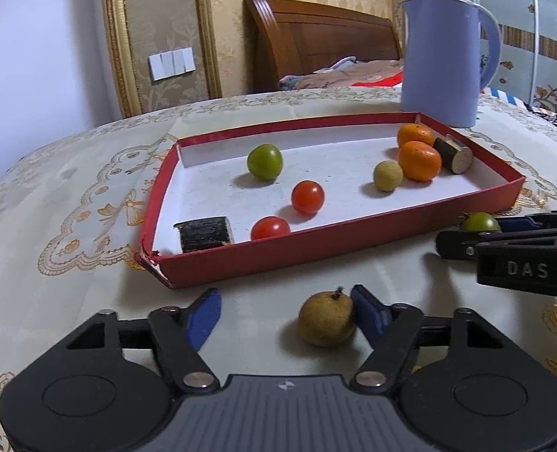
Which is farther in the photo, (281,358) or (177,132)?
(177,132)

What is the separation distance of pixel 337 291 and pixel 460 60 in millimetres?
450

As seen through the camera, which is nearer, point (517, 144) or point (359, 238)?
point (359, 238)

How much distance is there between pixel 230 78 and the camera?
1102 millimetres

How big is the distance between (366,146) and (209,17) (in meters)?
0.921

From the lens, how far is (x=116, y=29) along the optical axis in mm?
628

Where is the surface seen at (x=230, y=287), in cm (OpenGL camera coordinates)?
(-3.0, -3.8, -17.8)

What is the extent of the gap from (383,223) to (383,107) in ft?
1.295

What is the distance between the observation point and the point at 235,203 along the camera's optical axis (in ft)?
0.830

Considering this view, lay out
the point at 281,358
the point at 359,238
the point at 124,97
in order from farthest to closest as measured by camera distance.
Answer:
the point at 124,97, the point at 359,238, the point at 281,358

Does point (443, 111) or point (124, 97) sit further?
point (124, 97)

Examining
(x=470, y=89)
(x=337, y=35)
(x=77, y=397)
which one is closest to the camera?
(x=77, y=397)

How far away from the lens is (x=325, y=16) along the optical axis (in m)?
1.314

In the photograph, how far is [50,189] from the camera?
33.1 cm

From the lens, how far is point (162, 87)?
0.855 meters

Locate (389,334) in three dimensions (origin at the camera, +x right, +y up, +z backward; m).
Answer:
(0.033, -0.033, -0.080)

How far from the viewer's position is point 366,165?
0.291m

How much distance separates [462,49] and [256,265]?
1.522 ft

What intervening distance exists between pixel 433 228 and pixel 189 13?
3.453 ft

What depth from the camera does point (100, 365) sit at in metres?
0.058

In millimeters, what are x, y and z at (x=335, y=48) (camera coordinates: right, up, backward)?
(317, 1001, -1417)

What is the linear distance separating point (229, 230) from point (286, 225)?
0.125 feet

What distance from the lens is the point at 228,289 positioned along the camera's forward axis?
17.6 centimetres
